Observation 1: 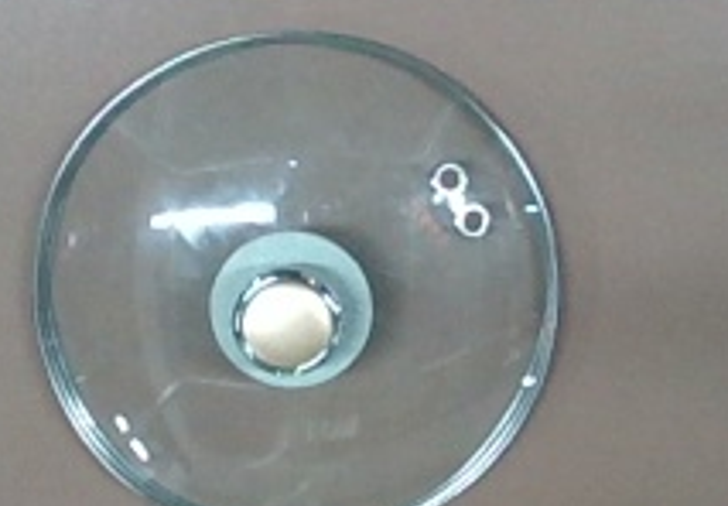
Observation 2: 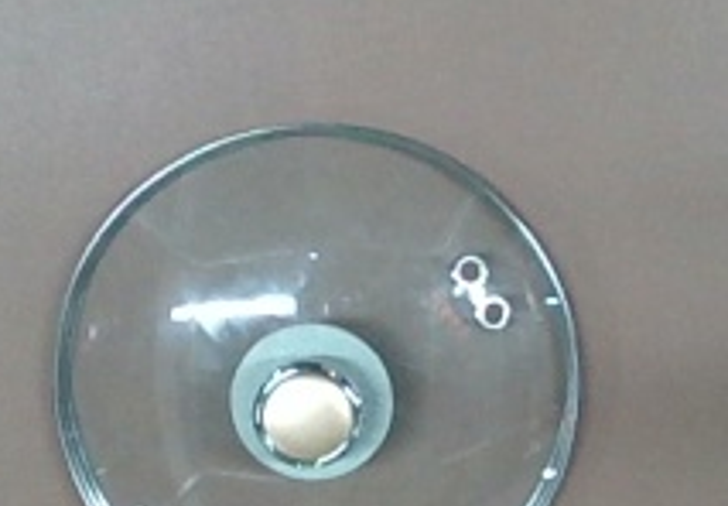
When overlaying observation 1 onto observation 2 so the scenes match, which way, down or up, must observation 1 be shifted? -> Down.
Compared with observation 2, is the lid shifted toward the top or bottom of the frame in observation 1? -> Top.
